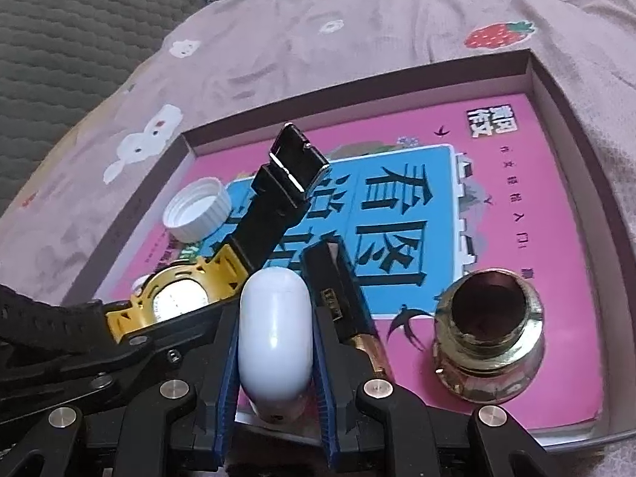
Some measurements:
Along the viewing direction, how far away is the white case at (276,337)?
9.5 cm
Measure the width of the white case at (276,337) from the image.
2.1 cm
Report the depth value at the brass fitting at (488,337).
9.1 cm
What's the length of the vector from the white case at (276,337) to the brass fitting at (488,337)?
6.1 cm
